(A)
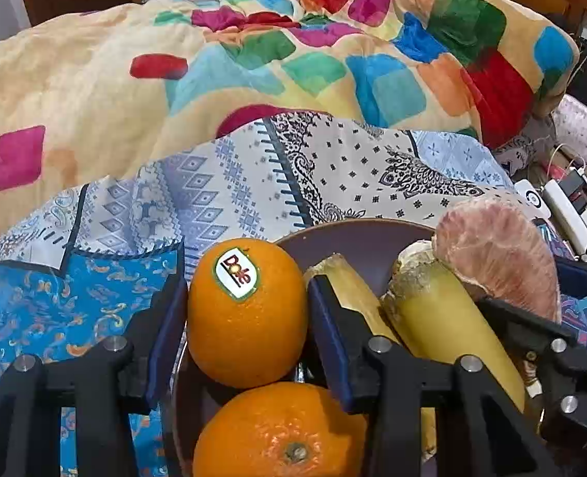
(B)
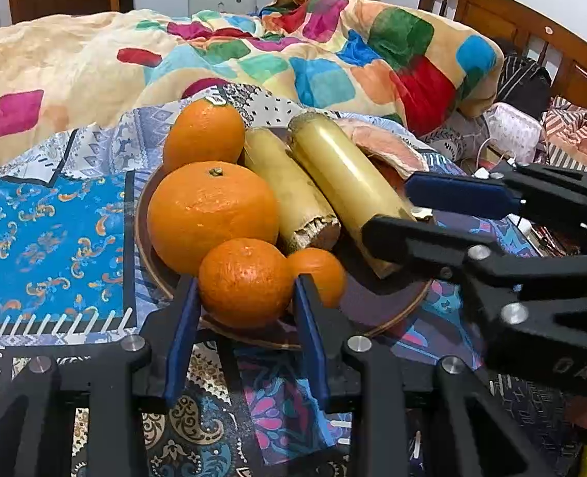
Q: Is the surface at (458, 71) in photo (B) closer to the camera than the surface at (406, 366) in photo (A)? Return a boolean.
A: false
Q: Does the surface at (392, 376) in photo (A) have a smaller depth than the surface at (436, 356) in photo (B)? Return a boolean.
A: true
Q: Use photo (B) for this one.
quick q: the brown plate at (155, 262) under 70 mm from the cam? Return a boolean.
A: false
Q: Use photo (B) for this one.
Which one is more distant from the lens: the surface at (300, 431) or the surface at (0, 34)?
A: the surface at (0, 34)
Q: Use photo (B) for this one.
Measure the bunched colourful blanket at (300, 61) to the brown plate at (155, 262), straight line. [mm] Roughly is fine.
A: 489 mm
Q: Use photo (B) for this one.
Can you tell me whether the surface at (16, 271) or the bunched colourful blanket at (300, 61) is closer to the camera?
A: the surface at (16, 271)
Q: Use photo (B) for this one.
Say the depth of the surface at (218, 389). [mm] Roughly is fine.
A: 135 mm
